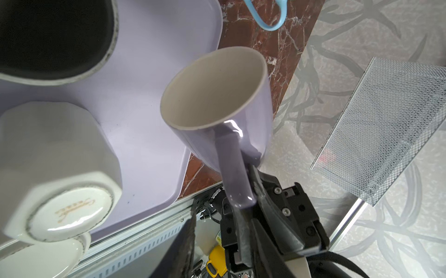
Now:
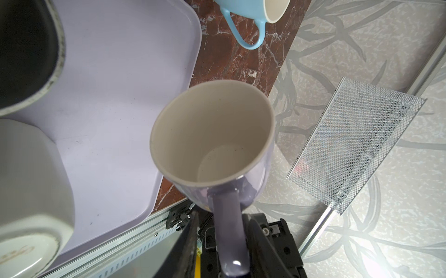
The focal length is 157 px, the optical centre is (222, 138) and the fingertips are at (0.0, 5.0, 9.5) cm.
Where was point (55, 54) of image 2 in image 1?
[111, 30]
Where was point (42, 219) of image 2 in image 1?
[100, 176]
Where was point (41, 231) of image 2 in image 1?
[100, 186]
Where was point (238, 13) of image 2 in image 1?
out of view
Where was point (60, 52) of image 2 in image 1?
[115, 27]
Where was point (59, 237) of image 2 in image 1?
[113, 194]
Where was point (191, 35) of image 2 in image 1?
[213, 21]
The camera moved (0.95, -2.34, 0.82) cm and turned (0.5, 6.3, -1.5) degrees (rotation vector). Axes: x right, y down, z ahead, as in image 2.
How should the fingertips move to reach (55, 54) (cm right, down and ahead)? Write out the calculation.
Match in image 1: (111, 30)
Lens distortion: small
Corrected for the turn = (111, 30) rotated by (-0.5, -6.3, 1.5) degrees = (87, 19)
Shift in y = 19 − 54 = -35 px
Pixels from centre = 19 − 138 = -119 px
Depth = (focal length × move down − pixels from centre × move ahead) / shift = (157 × (-2.34) − (-119) × 0.82) / (-35) = (-367.38 − (-97.58)) / (-35) = -269.8 / (-35) = 7.7 cm
Right of the camera ≈ -8.2 cm
Down from the camera ≈ -3.9 cm
Offset = (right, down, depth) − fingertips = (-8.2, -3.9, 7.7) − (0.0, 5.0, 9.5) = (-8.2, -8.9, -1.8) cm
If I closed now, would that point be between the fingertips? no
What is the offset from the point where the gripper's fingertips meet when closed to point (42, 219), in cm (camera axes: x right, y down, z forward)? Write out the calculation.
Match in image 1: (100, 176)
Lens distortion: small
Corrected for the turn = (100, 176) rotated by (-0.5, -6.3, 1.5) degrees = (68, 178)
Shift in y = 178 − 219 = -41 px
Pixels from centre = 178 − 138 = 40 px
Depth = (focal length × move down − pixels from centre × move ahead) / shift = (157 × (-2.34) − 40 × 0.82) / (-41) = (-367.38 − 32.8) / (-41) = -400.18 / (-41) = 9.8 cm
Right of the camera ≈ -11.2 cm
Down from the camera ≈ 4.8 cm
Offset = (right, down, depth) − fingertips = (-11.2, 4.8, 9.8) − (0.0, 5.0, 9.5) = (-11.2, -0.2, 0.3) cm
If I closed now, would that point be between the fingertips? no
